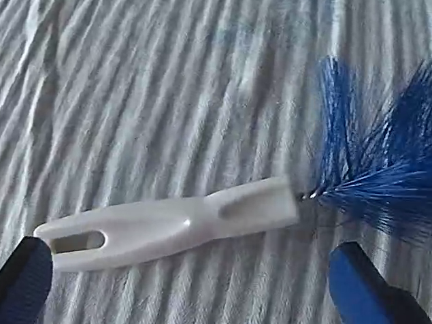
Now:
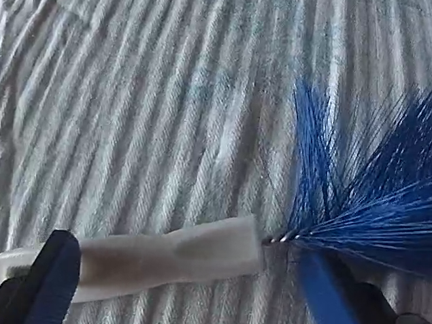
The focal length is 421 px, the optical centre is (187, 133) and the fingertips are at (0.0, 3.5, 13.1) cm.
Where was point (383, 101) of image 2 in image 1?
[375, 53]
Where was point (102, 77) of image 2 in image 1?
[139, 19]
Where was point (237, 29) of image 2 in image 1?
out of view
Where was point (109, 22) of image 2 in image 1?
out of view
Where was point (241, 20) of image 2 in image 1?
out of view
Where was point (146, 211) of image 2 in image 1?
[179, 125]
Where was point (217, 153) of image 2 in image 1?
[240, 82]
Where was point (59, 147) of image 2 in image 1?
[101, 73]
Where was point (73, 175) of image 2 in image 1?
[114, 96]
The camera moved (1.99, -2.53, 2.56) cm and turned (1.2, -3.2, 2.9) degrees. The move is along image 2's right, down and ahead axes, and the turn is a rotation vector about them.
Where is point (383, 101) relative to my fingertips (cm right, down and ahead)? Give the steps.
Match in image 1: (375, 53)
Lens distortion: too large to triangulate
Depth by eye ≈ 14.4 cm
Right of the camera ≈ 7.3 cm
Down from the camera ≈ -1.2 cm
From the fingertips = (right, down, depth) − fingertips = (7.3, -1.2, 14.4) − (0.0, 3.5, 13.1) = (7.3, -4.7, 1.3) cm
If I closed now, would that point be between the fingertips? no
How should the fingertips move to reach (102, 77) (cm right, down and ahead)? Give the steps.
Match in image 1: (139, 19)
Lens distortion: small
Without the rotation = (139, 19) rotated by (-1.2, 3.2, -2.9) degrees = (157, 31)
Shift in x = 157 − 102 = 55 px
Pixels from centre = 157 − 187 = -30 px
Depth = (focal length × move right − pixels from centre × move ahead) ÷ shift = (421 × 1.99 − (-30) × 2.56) ÷ 55 = (837.79 − (-76.8)) ÷ 55 = 914.59 ÷ 55 = 16.6 cm
Right of the camera = (x − centre x) × depth ÷ focal length = (102 − 187) × 16.6 ÷ 421 = -3.4 cm
Down from the camera = (y − centre y) × depth ÷ focal length = (77 − 133) × 16.6 ÷ 421 = -2.2 cm
From the fingertips = (right, down, depth) − fingertips = (-3.4, -2.2, 16.6) − (0.0, 3.5, 13.1) = (-3.4, -5.7, 3.5) cm
If I closed now, would that point be between the fingertips? no
